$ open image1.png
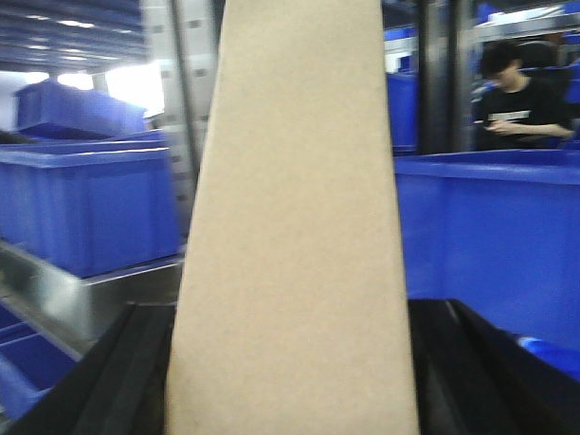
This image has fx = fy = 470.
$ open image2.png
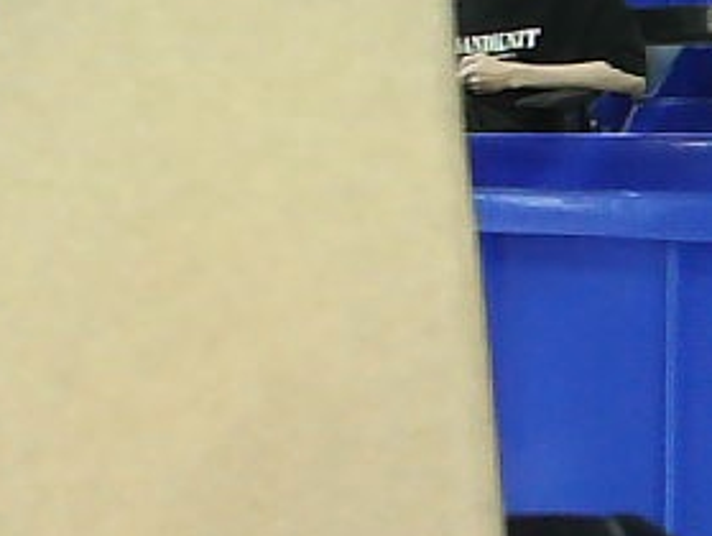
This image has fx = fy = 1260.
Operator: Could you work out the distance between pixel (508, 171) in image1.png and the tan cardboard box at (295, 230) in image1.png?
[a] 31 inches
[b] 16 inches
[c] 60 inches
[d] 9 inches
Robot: [b] 16 inches
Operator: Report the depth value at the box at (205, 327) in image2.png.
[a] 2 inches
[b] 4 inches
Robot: [b] 4 inches
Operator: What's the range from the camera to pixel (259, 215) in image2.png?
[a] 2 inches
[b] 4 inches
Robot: [b] 4 inches
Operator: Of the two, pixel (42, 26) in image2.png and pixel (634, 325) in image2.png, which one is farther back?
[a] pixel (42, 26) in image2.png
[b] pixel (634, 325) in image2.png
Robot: [b] pixel (634, 325) in image2.png
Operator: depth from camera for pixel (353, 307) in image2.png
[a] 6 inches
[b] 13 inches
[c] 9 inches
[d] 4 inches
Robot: [d] 4 inches
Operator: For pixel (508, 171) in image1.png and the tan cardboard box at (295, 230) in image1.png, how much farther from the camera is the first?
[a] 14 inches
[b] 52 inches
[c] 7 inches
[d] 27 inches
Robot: [a] 14 inches
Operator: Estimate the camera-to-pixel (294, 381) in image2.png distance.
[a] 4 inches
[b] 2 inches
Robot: [a] 4 inches
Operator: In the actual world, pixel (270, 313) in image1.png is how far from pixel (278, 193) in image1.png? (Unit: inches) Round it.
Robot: 1 inch
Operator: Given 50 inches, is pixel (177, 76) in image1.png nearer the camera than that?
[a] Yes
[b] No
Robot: [a] Yes
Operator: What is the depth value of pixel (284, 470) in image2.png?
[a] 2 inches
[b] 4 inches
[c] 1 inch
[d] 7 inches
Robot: [b] 4 inches
